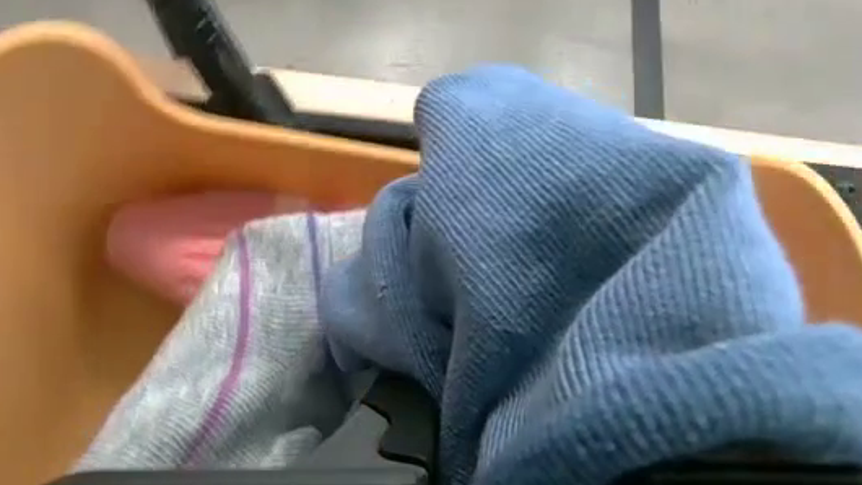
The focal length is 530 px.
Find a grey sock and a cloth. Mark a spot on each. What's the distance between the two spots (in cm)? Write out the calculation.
Grey sock: pixel (233, 402), depth ≈ 9.5 cm
Cloth: pixel (566, 284), depth ≈ 7.6 cm
Offset across the image ≈ 5.9 cm
Depth offset = 9.5 - 7.6 = 1.9 cm
Total distance = √(offset across the image² + depth offset²) = √(5.9² + 1.9²) = 6.2 cm
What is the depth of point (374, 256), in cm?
9.6
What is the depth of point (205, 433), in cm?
9.1
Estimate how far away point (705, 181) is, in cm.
7.1
